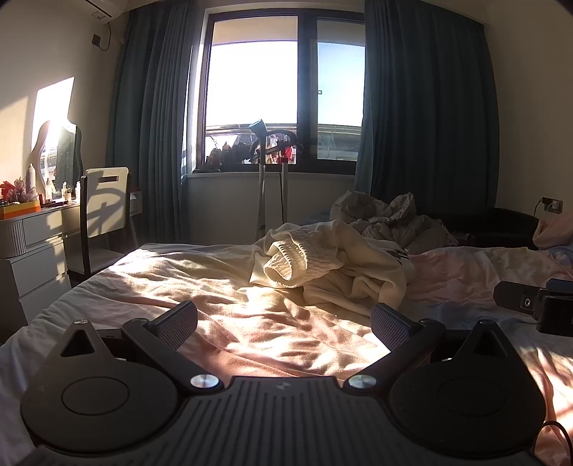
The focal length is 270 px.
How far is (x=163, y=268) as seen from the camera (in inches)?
21.37

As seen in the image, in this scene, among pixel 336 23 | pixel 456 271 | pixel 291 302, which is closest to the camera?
pixel 291 302

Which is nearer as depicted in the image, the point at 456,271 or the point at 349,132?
the point at 456,271

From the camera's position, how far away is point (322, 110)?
5.953 feet

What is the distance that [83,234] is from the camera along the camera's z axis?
103.7 cm

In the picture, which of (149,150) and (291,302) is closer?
(291,302)

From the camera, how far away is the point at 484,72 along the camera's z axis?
4.505 feet

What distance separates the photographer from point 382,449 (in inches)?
1.52

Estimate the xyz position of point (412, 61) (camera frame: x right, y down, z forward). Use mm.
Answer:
(926, -1282, 1449)

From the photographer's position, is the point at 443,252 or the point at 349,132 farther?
the point at 349,132

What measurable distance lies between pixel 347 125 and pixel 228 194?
3.319 feet

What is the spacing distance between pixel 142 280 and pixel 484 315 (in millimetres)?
710

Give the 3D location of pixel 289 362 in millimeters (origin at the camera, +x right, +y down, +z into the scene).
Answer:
(8, 158, 320)

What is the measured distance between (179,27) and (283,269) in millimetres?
2078

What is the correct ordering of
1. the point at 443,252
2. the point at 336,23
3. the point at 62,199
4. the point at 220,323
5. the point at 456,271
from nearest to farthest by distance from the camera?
the point at 220,323
the point at 456,271
the point at 443,252
the point at 62,199
the point at 336,23

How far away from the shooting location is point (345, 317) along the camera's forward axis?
448mm

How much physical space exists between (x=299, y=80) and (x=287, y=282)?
68.50 inches

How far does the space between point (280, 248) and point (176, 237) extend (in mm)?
1507

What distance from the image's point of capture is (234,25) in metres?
1.677

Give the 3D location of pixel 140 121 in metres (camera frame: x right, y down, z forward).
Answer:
(-1.066, -0.885, 1.665)

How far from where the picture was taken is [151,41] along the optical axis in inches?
58.80

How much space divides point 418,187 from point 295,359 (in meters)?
1.711

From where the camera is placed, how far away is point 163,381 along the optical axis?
0.056 meters
